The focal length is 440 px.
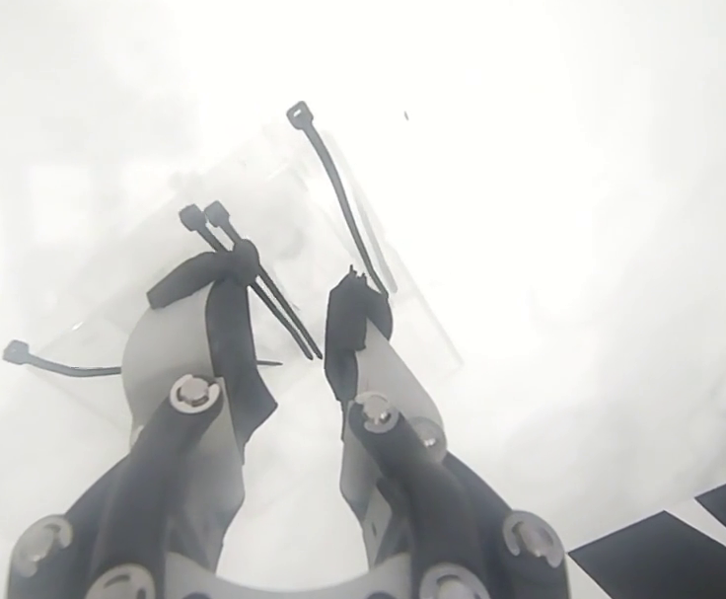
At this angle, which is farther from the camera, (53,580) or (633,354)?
(633,354)

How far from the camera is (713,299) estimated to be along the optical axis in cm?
27.8

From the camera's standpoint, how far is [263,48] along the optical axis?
12.8 centimetres

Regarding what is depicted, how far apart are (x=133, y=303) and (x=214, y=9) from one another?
94mm

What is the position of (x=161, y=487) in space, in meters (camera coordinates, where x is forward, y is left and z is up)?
(0.071, 0.035, -0.033)

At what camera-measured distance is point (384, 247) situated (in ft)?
0.58

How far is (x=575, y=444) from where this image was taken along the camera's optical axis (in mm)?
293

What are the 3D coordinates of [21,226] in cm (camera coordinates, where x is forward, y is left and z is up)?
(11.9, 10.4, 2.2)

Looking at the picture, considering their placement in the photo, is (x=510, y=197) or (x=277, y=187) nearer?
(x=277, y=187)

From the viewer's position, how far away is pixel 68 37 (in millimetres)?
107

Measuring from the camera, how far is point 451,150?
0.17 metres

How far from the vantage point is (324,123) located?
145 millimetres

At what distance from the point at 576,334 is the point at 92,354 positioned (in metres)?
0.23

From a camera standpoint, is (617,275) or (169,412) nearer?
(169,412)

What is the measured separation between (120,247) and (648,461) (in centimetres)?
36.5

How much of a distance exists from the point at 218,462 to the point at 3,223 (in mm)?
101

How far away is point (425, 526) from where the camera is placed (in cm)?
7.2
